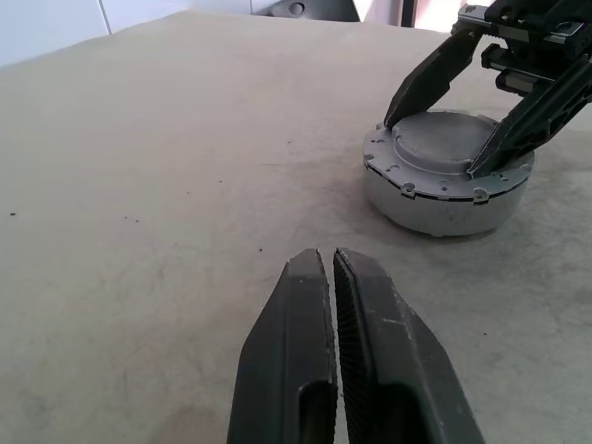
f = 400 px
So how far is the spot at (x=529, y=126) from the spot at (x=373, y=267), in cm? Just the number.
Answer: 15.3
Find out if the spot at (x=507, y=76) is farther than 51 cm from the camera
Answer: no
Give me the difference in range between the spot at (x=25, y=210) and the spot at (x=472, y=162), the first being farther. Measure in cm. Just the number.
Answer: 4.4
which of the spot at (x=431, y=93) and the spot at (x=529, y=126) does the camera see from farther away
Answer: spot at (x=431, y=93)
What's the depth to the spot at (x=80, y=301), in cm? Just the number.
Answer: 18.2
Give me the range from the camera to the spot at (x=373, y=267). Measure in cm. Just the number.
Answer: 8.3
